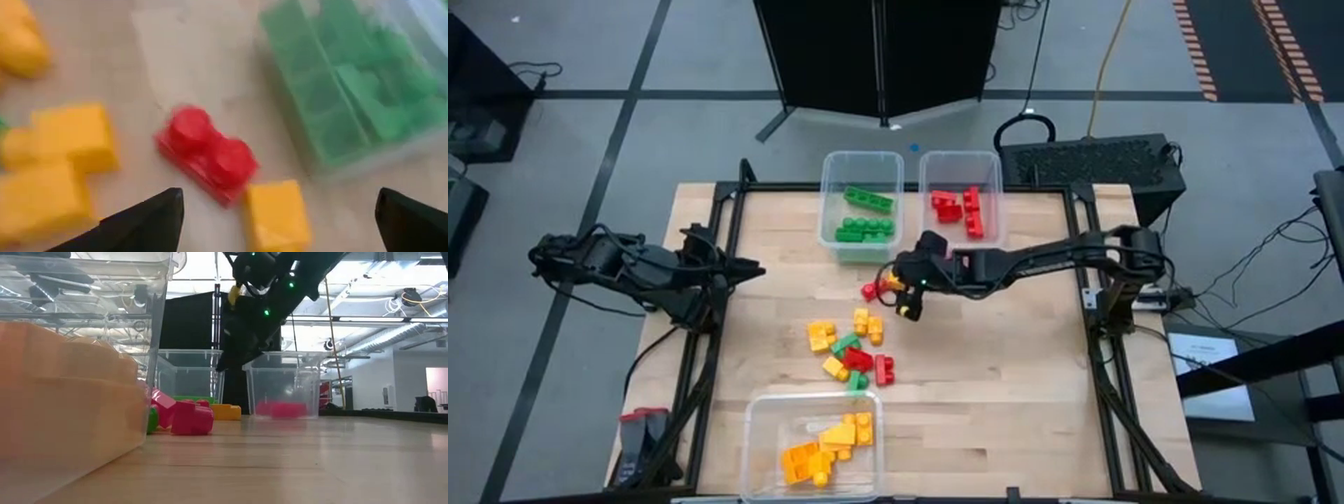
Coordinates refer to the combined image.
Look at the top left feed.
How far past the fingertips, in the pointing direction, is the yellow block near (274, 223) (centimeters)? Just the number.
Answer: 4.4
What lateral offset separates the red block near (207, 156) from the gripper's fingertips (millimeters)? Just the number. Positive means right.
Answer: -36
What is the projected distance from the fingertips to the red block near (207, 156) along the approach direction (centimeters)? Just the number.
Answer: 6.9
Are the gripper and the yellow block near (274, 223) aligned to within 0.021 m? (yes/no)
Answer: no
